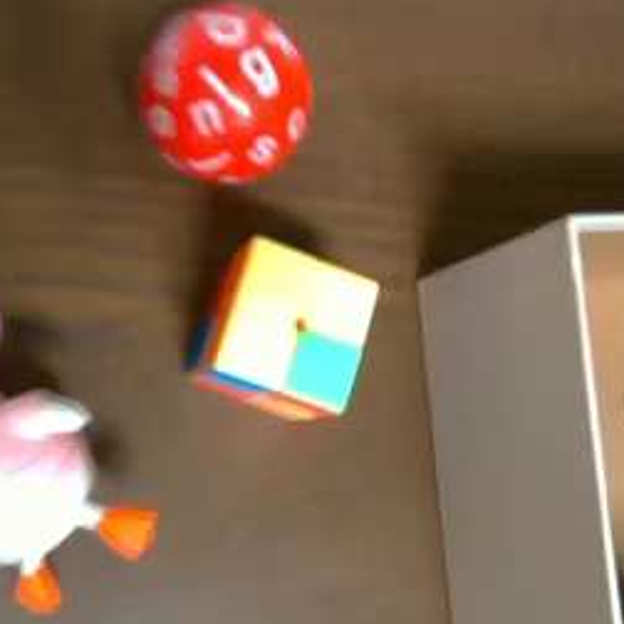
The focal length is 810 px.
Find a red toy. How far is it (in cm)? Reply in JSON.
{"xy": [226, 80], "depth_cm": 26.7}
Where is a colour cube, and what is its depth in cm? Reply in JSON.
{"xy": [281, 340], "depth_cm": 27.5}
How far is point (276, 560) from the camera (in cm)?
31.9
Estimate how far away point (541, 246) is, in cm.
26.2
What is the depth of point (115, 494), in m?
0.306
